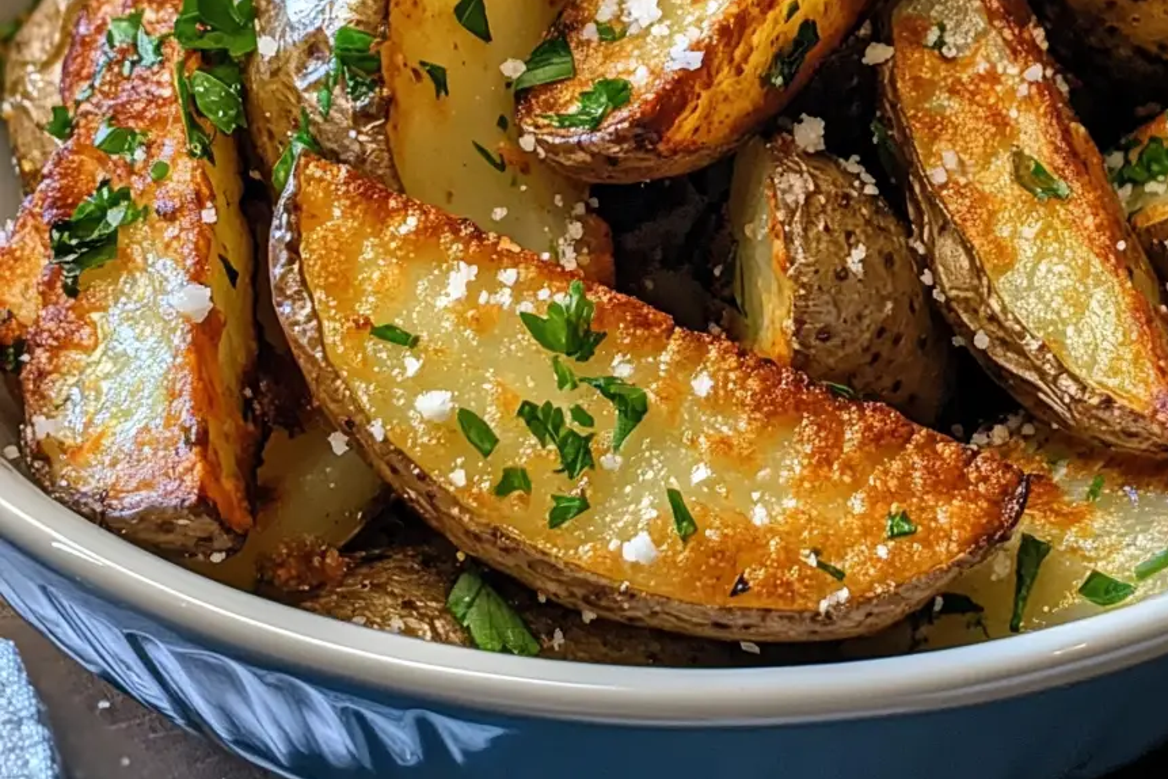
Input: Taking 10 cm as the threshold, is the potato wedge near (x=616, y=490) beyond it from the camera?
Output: yes
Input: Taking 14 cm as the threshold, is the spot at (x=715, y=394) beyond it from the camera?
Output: yes
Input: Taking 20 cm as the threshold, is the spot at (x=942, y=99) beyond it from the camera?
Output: yes
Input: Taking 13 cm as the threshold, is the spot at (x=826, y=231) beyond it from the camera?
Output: yes
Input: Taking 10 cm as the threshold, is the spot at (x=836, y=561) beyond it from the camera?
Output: yes
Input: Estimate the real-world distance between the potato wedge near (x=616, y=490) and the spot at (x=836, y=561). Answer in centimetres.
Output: 2.5 cm
